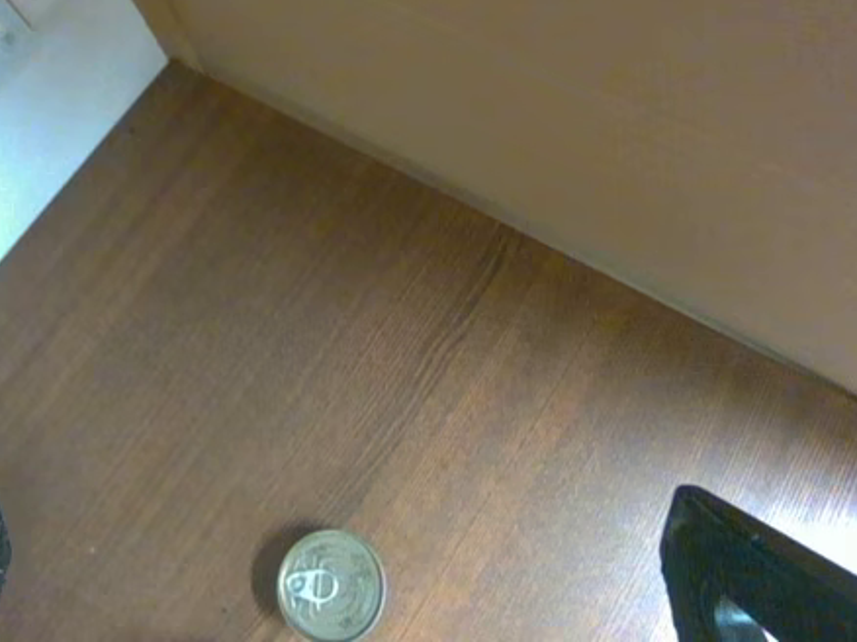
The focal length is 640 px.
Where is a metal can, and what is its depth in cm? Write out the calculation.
Pixel: (333, 584)
Edge pixels: (278, 586), (386, 586)
Span in pixels = 386 - 278 = 108 px
True span ≈ 7.6 cm
Depth = focal length · true span / span in pixels = 640 · 7.6 / 108 = 45.0 cm
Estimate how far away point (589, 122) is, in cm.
39.4
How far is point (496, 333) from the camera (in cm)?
52.3
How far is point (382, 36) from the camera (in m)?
0.447
